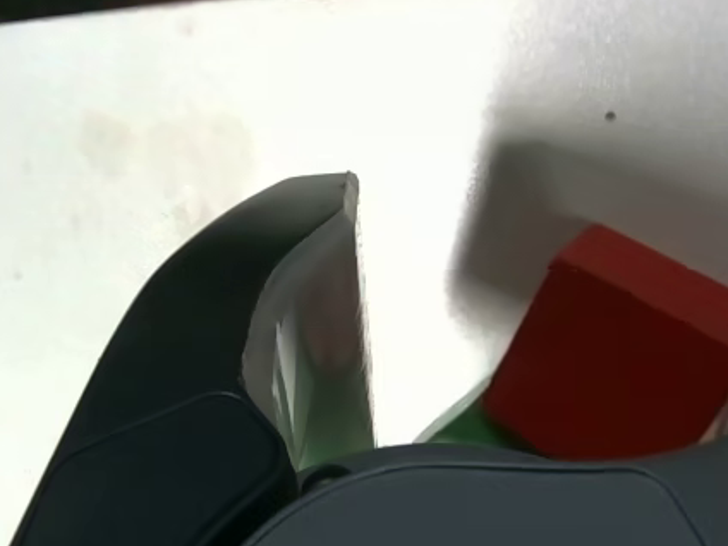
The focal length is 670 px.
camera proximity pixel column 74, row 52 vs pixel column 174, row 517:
pixel column 174, row 517
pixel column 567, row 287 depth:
13 centimeters
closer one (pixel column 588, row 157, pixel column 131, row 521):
pixel column 131, row 521
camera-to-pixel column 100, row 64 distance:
24 centimeters
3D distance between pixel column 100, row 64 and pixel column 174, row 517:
22 centimeters
